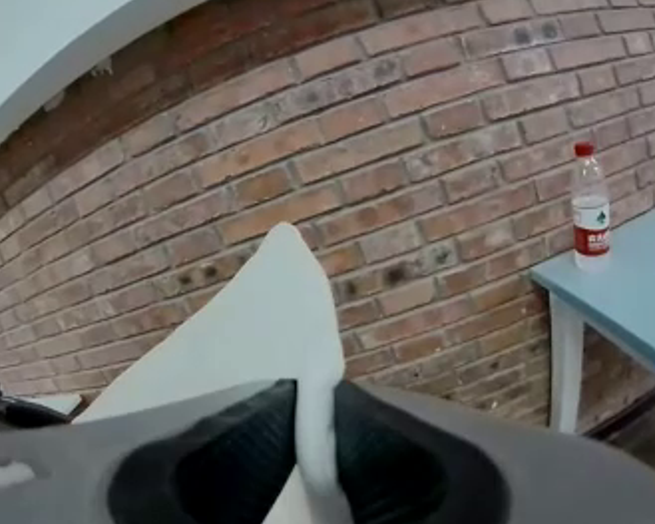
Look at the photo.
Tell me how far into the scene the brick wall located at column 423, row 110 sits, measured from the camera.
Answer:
Depth: 19.0 inches.
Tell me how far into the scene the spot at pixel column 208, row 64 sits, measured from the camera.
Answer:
Depth: 17.8 inches.
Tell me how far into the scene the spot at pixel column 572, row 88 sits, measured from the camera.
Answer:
Depth: 18.0 inches.
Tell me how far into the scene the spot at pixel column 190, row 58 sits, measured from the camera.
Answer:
Depth: 17.6 inches.
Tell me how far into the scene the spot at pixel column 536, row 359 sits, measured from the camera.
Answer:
Depth: 25.2 inches.
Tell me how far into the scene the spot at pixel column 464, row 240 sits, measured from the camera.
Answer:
Depth: 21.7 inches.
